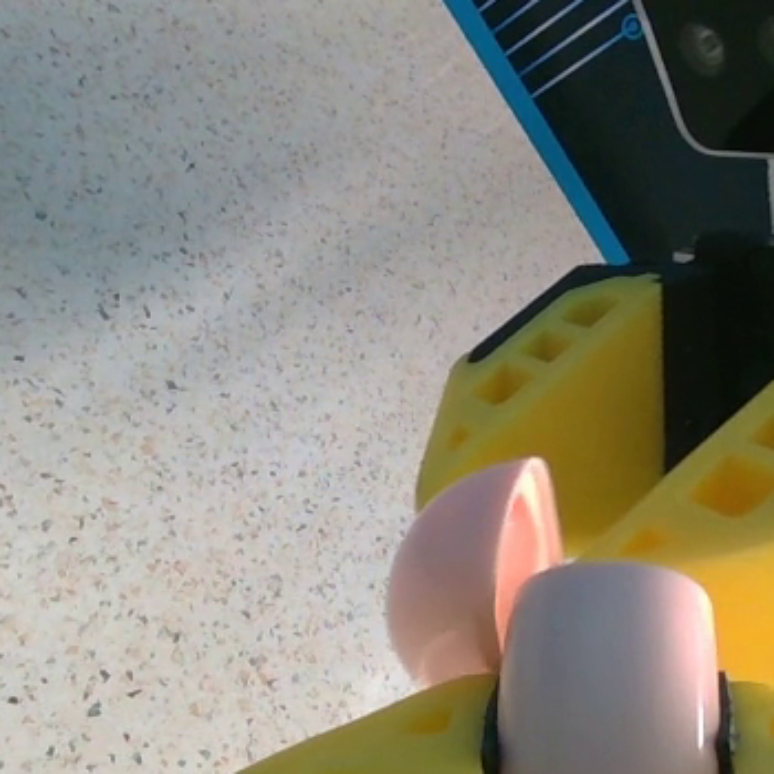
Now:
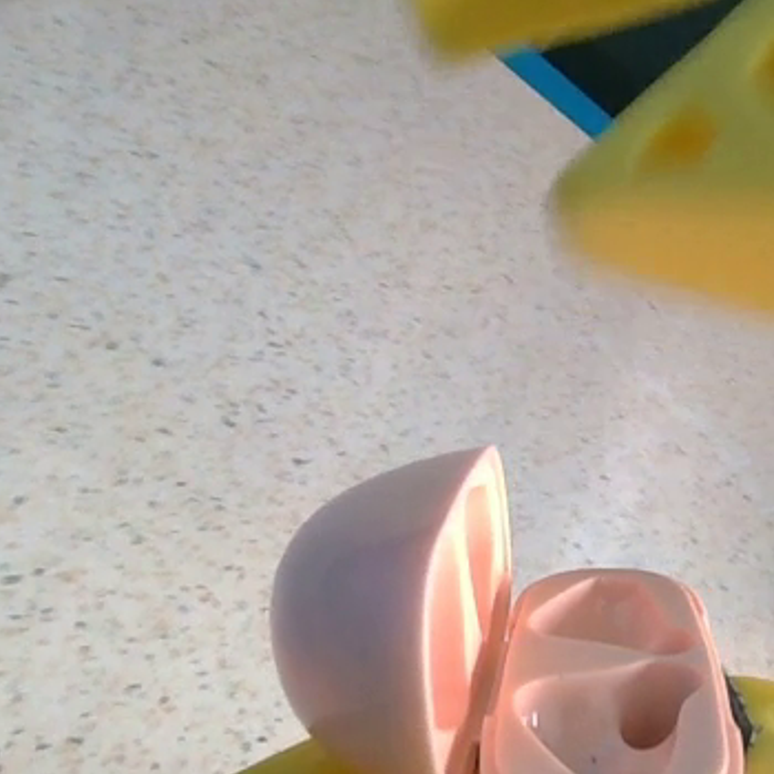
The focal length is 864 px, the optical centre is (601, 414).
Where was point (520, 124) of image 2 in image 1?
[501, 152]
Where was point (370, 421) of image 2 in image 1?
[267, 372]
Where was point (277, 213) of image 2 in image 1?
[233, 124]
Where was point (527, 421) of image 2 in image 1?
hidden
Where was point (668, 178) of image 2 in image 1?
moved
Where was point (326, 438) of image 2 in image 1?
[212, 372]
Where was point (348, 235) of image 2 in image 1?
[301, 177]
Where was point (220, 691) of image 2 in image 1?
out of view
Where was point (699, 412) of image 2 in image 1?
hidden
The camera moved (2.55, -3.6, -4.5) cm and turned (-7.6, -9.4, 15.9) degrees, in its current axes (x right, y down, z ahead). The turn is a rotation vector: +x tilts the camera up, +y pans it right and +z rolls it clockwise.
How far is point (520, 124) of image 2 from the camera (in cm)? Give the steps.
Same point in image 1: (501, 152)
Lens distortion: small
Without the rotation = (501, 152) rotated by (7.6, 9.4, -15.9) degrees = (554, 46)
Shift in y = 46 − 124 = -78 px
Pixels from centre = 46 − 414 = -368 px
Depth = (focal length × move down − pixels from centre × move ahead) ÷ shift = (864 × (-3.6) − (-368) × (-4.5)) ÷ (-78) = (-3110.4 − 1656) ÷ (-78) = -4766.4 ÷ (-78) = 61.1 cm
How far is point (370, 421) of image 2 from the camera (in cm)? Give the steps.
Same point in image 1: (267, 372)
Lens distortion: small
Without the rotation = (267, 372) rotated by (7.6, 9.4, -15.9) degrees = (404, 333)
Shift in y = 333 − 421 = -88 px
Pixels from centre = 333 − 414 = -81 px
Depth = (focal length × move down − pixels from centre × move ahead) ÷ shift = (864 × (-3.6) − (-81) × (-4.5)) ÷ (-88) = (-3110.4 − 364.5) ÷ (-88) = -3474.9 ÷ (-88) = 39.5 cm
